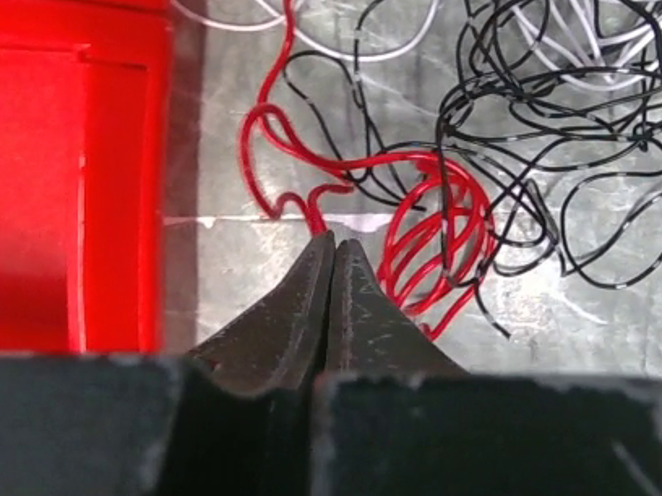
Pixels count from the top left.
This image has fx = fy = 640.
does the gripper's pointing line pass within 5 centimeters of the red plastic compartment tray located at [7, 109]
Answer yes or no.
=> No.
In the approach direction, what's the distance between the fingertips and the red plastic compartment tray located at [7, 109]? In centimetres, please.
=> 7.4 centimeters.
